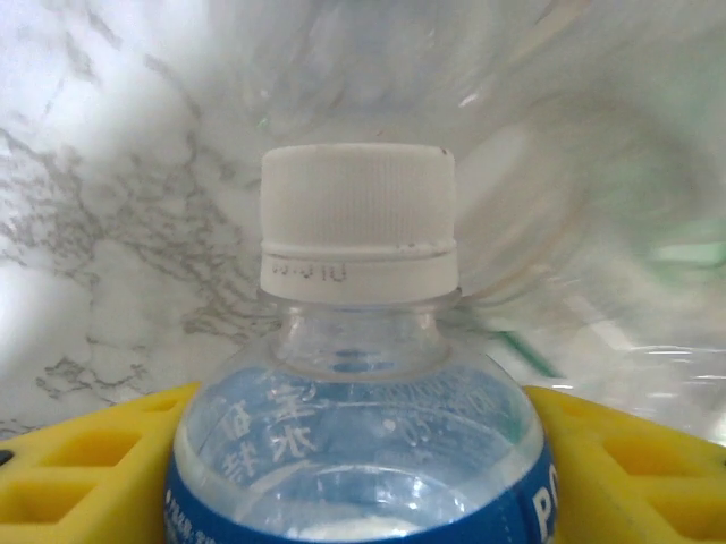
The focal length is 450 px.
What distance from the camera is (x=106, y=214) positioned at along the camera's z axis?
119 millimetres

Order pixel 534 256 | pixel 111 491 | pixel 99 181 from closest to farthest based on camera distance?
pixel 111 491 < pixel 99 181 < pixel 534 256

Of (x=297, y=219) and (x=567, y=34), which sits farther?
(x=567, y=34)

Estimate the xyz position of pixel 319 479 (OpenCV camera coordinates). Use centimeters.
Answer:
(-0.6, 2.8, 5.8)

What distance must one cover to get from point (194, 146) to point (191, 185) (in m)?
0.010

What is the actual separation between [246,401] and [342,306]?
21mm

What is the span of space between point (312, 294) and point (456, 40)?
0.097m

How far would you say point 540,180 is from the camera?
0.455 feet

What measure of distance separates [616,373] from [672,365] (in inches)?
0.88

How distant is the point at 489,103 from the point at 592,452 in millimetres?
103

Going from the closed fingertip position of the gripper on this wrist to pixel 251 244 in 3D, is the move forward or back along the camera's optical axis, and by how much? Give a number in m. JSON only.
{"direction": "forward", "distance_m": 0.031}

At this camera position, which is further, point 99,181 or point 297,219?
point 99,181

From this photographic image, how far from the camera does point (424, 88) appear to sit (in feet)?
0.423

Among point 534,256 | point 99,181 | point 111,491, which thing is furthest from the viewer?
point 534,256

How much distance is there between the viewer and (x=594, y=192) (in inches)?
5.60

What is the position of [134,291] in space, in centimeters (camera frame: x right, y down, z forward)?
(-6.3, 0.6, 12.2)

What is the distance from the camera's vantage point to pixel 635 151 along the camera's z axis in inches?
5.63

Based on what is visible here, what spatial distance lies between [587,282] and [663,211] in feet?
0.118

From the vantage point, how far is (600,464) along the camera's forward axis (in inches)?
2.47

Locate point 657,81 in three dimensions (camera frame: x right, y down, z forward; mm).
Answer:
(95, -61, 141)

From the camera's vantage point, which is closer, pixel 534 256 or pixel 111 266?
pixel 111 266

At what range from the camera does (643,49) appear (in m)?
0.139

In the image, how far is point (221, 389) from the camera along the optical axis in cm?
7.6

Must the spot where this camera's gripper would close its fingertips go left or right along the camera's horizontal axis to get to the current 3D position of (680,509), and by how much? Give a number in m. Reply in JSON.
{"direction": "right", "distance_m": 0.041}

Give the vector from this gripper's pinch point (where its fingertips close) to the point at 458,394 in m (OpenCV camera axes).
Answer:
(0.015, -0.010, -0.024)

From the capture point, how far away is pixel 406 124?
5.09 inches

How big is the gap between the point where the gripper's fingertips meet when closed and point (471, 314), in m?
0.058
